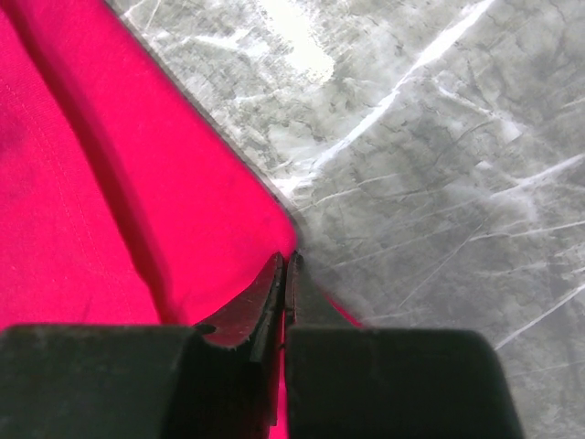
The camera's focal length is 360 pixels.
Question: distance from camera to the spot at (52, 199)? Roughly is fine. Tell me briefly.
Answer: About 15 cm from the camera.

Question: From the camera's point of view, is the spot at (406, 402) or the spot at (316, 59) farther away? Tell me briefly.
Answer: The spot at (316, 59), by depth.

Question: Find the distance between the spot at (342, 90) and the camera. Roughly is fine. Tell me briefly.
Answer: Roughly 13 cm.

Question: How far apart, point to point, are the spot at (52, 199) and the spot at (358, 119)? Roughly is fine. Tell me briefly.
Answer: Best guess: 13 cm.

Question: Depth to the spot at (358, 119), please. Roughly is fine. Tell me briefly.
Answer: The depth is 13 cm.

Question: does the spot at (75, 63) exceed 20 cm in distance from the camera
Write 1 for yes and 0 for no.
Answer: 0

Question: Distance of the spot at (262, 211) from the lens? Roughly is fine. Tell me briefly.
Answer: The depth is 14 cm.

